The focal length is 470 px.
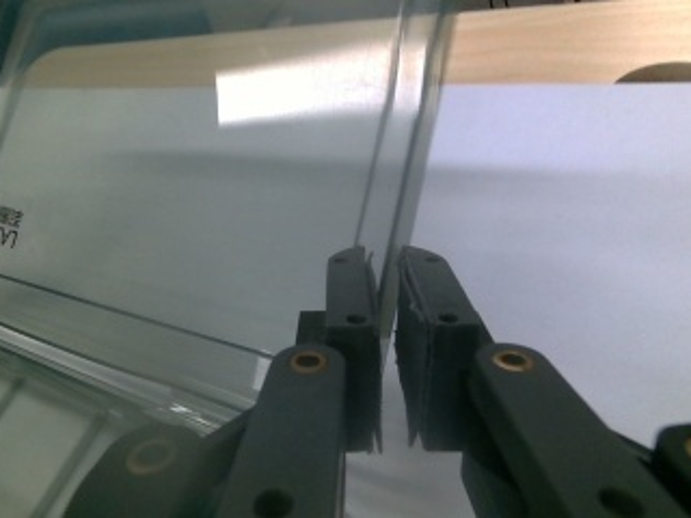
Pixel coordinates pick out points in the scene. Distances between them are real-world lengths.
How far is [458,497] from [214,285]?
0.108 m

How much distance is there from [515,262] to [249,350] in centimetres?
9.2

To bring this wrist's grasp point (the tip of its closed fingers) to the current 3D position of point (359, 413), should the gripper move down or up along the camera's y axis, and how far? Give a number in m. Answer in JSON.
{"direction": "down", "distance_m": 0.020}

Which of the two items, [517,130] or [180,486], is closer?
[180,486]

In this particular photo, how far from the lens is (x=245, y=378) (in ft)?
0.491

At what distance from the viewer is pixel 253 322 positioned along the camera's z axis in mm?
162

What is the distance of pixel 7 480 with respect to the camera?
156mm

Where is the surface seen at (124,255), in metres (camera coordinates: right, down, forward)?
(-0.095, -0.001, 0.201)

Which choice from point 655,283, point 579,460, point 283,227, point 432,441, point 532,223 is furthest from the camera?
point 283,227

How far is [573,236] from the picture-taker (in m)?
0.152

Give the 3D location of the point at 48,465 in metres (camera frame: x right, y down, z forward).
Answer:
(-0.099, 0.069, 0.154)

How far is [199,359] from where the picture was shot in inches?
6.37

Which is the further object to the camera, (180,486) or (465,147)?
(465,147)

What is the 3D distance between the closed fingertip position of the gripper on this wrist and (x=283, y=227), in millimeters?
76

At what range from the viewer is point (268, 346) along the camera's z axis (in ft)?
0.503

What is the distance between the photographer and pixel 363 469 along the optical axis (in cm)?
12.7

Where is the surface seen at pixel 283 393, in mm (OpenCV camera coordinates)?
(-8, 18, 64)

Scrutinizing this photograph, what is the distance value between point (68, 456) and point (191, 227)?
0.306 feet

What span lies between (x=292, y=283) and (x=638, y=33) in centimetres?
21.8

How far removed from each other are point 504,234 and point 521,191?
0.067 ft

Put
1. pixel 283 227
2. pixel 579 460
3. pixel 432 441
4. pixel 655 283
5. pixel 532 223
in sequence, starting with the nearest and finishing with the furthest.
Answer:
pixel 579 460 < pixel 432 441 < pixel 655 283 < pixel 532 223 < pixel 283 227

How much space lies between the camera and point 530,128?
186mm

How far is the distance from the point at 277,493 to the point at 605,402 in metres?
0.104

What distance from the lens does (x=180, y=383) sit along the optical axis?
160 millimetres

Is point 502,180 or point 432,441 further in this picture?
point 502,180

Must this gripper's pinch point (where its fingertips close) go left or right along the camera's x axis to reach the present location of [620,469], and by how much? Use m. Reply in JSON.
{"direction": "right", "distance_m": 0.022}

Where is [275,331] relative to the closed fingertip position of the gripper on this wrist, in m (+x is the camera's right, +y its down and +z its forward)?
(-0.031, 0.018, 0.044)
